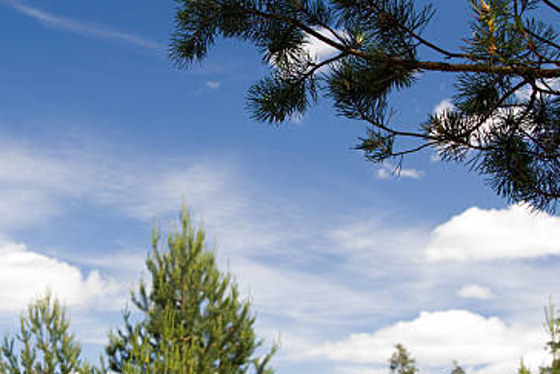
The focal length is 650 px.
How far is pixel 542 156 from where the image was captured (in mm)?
3439

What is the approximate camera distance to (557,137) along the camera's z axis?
3350 millimetres

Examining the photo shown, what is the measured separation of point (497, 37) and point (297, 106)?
117cm

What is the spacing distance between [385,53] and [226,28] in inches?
30.0

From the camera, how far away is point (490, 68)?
2663mm

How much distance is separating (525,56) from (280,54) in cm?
114

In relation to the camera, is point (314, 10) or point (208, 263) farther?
point (208, 263)

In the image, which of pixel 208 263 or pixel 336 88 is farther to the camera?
pixel 208 263

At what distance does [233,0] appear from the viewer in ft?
9.93

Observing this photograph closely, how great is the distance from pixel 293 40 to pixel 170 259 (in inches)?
361

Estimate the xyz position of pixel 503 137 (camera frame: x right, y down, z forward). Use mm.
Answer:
(1114, -249, 3410)

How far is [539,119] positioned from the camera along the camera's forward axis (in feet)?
11.1

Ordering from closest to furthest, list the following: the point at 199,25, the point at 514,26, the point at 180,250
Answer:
1. the point at 514,26
2. the point at 199,25
3. the point at 180,250

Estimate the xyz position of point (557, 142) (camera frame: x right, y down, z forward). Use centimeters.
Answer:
(135, -22, 336)

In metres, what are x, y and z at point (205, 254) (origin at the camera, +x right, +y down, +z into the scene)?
(-1.41, 1.27, 12.16)

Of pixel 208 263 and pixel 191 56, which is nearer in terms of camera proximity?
pixel 191 56

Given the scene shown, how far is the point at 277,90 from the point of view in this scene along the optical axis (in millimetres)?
3492

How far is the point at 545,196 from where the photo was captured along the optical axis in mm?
3499

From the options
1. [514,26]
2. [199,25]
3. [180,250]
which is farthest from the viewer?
[180,250]

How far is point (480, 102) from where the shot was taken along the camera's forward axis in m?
3.25

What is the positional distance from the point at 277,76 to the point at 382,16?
2.58 ft

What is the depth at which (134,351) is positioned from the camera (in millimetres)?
9547

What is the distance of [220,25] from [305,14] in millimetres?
425
